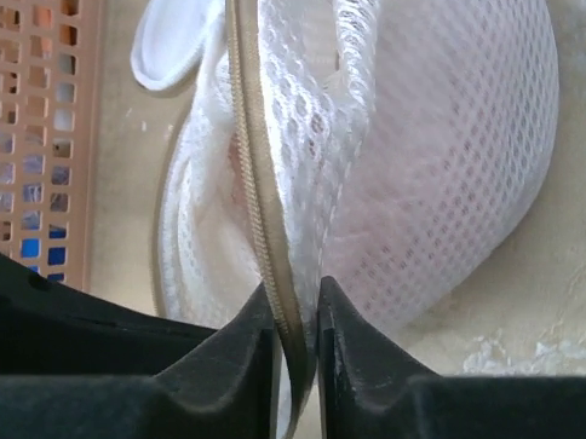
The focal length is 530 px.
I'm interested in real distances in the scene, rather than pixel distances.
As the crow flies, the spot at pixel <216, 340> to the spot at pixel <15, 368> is 12.1 centimeters.
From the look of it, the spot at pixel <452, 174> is 17.1 centimeters from the camera.
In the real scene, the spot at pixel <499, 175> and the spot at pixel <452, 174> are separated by 2.0 centimeters, point to point.
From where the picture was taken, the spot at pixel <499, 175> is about 17.9 centimeters away.
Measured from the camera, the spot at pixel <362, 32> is 14.0 centimeters away.
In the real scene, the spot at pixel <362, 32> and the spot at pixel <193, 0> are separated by 21.6 centimeters, point to point.
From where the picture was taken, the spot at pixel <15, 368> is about 18.1 centimeters away.
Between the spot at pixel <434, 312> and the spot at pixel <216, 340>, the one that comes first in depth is the spot at pixel <216, 340>.
